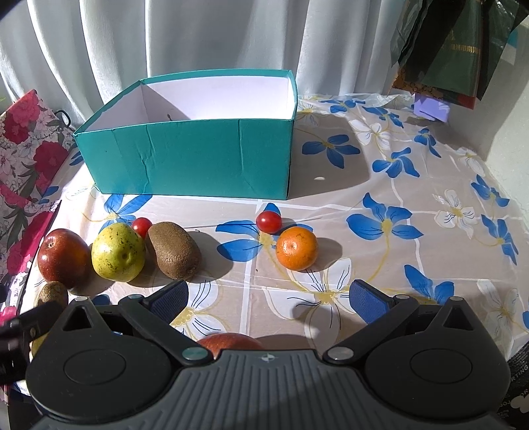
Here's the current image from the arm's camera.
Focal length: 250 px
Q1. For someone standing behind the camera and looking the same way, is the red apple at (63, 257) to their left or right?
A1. left

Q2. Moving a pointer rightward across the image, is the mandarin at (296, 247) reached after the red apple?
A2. yes

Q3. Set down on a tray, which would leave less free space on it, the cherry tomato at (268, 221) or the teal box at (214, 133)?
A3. the teal box

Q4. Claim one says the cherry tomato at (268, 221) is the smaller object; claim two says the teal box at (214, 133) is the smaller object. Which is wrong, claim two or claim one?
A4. claim two

